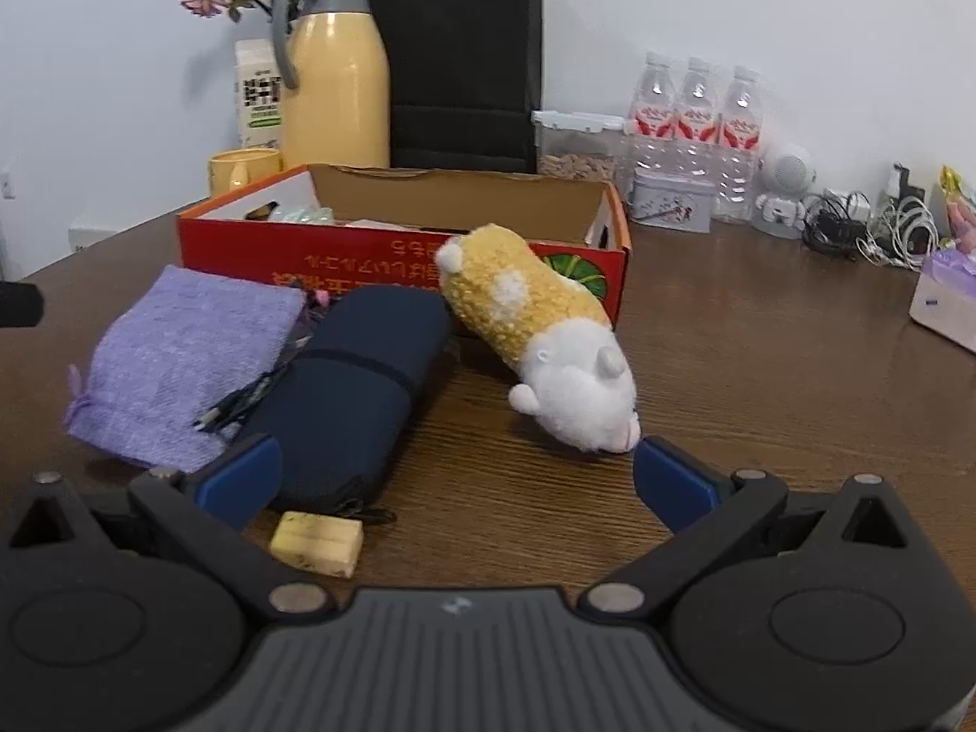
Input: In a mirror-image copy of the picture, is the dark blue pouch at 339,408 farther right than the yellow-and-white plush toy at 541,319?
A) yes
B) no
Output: A)
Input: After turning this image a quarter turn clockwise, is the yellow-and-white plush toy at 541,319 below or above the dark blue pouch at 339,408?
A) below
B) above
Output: A)
